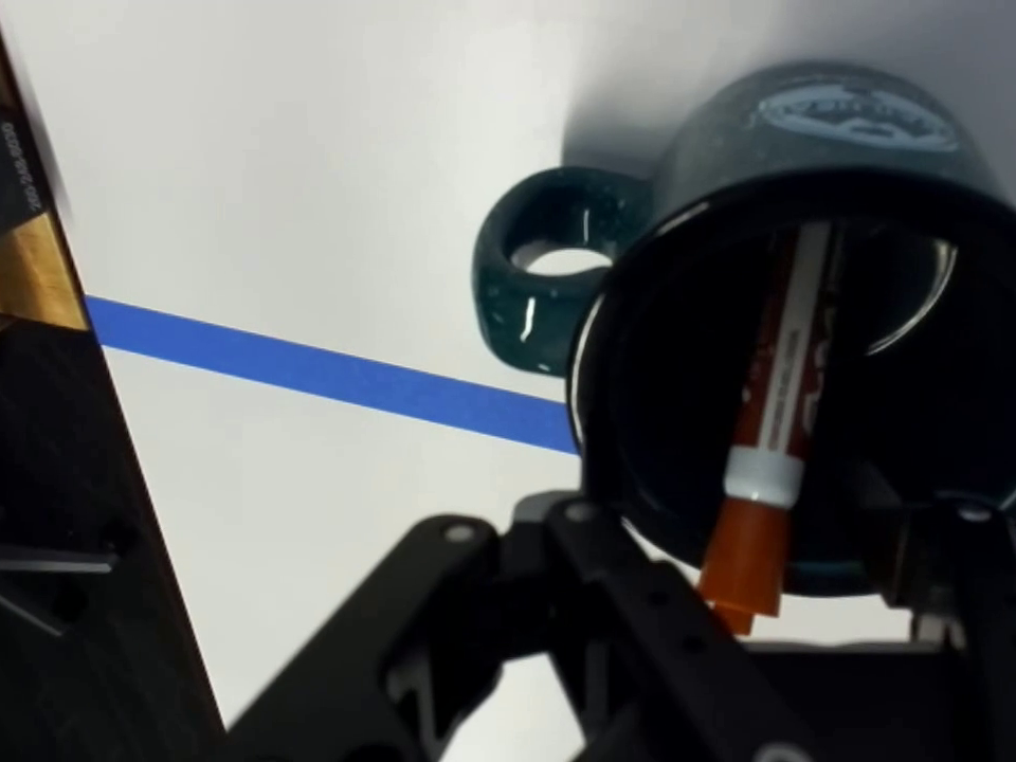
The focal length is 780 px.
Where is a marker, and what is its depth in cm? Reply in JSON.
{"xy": [779, 393], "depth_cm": 17.2}
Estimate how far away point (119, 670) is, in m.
2.12
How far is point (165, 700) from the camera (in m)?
2.17
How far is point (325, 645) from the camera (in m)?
0.09
